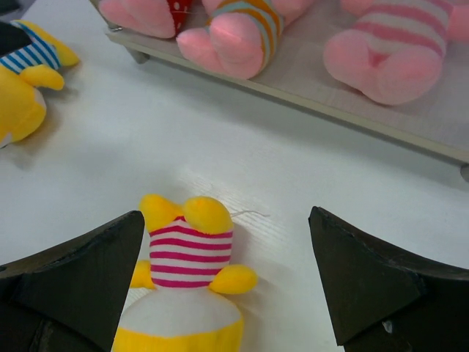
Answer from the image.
[request] If the camera were rotated 180 degrees about its viewing axis, would the pink-striped pink toy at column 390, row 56 appear to the right of the gripper?
[reply] No.
[request] Suppose two copies of the pink-striped pink toy slid sideways at the same speed in opposite directions. Which way, left or right, is the one that exits the photo first going?
[reply] Right.
